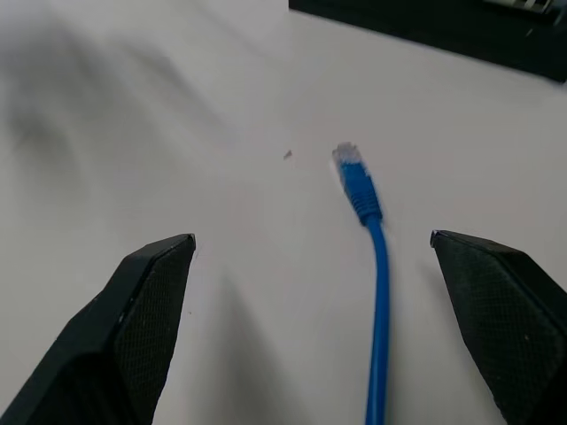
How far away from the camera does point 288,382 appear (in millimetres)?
107

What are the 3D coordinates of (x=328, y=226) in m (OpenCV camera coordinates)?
(0.020, 0.005, 0.143)

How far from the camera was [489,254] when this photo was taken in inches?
2.96

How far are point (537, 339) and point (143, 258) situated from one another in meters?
0.077

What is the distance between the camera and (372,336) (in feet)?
0.369

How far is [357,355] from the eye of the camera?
0.361 ft

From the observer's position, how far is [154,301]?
71 millimetres

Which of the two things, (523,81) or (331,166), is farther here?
(523,81)

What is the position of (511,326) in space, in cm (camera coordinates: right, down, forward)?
(4.5, 2.2, 6.7)

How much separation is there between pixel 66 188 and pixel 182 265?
112 mm

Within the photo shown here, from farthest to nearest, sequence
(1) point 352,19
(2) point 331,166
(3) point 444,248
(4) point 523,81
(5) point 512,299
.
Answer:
1. (1) point 352,19
2. (4) point 523,81
3. (2) point 331,166
4. (3) point 444,248
5. (5) point 512,299

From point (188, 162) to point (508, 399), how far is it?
0.150 m

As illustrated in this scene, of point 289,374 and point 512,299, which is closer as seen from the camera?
point 512,299

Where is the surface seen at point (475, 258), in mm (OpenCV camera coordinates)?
(46, 10, 80)

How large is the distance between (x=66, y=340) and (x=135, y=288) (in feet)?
0.045

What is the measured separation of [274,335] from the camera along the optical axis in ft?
0.382

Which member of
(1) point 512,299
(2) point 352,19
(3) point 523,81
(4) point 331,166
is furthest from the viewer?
(2) point 352,19

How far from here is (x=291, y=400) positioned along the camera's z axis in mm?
104

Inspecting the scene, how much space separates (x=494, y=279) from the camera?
0.073 metres

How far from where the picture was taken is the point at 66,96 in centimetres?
21.2

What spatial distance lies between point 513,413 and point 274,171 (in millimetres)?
122

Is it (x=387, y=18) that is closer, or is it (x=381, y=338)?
(x=381, y=338)

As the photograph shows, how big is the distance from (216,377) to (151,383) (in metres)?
0.042
